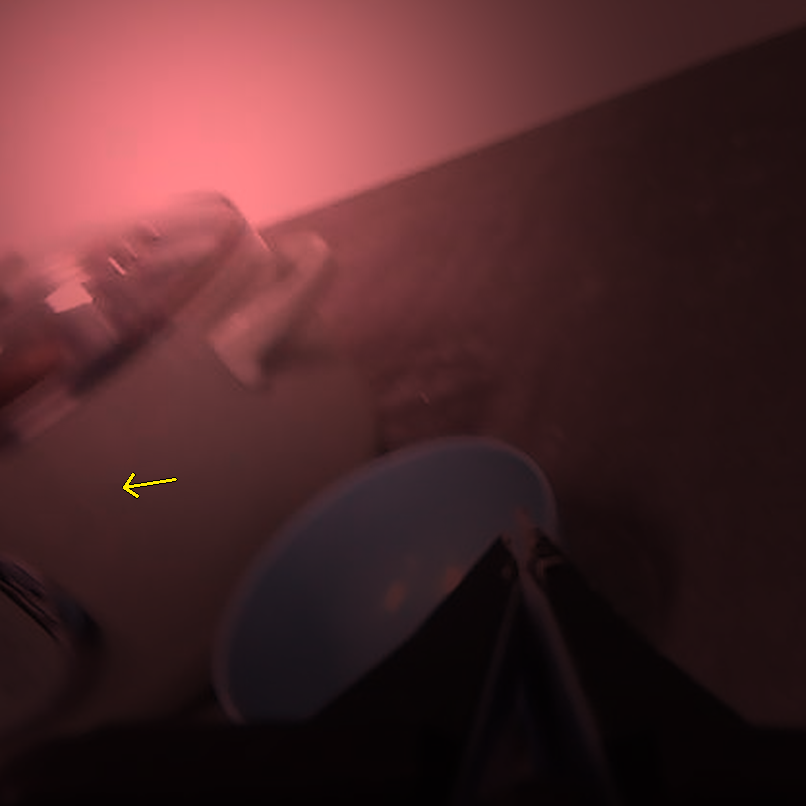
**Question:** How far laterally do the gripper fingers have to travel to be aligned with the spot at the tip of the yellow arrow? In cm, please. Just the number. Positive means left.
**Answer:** 13.5

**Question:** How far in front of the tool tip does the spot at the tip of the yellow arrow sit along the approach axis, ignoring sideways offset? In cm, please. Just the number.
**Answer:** 14.9

